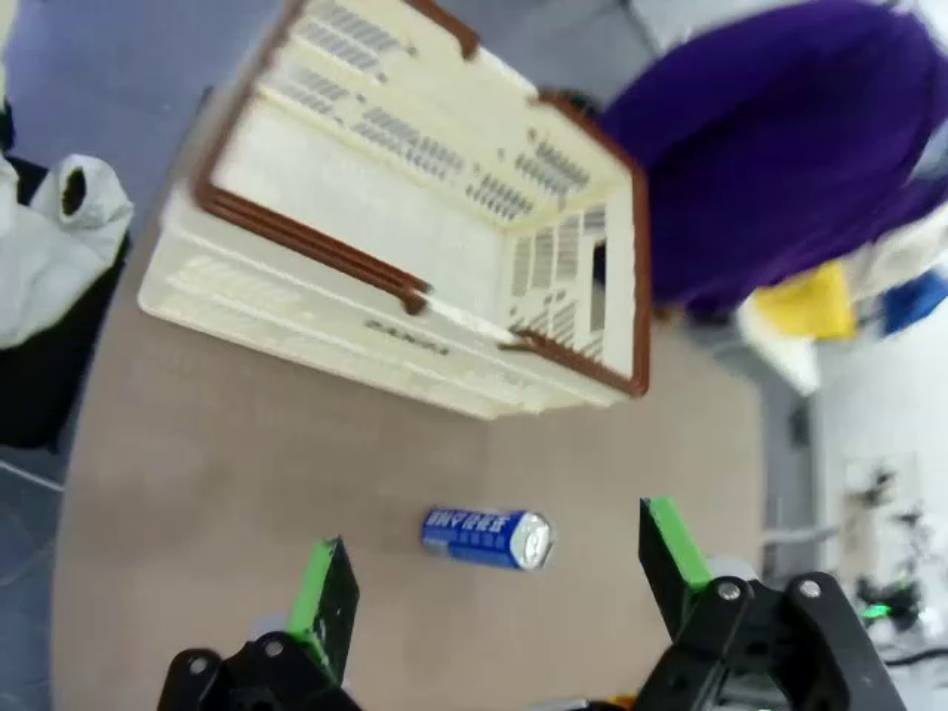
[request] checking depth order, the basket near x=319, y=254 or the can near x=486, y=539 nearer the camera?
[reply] That would be the basket.
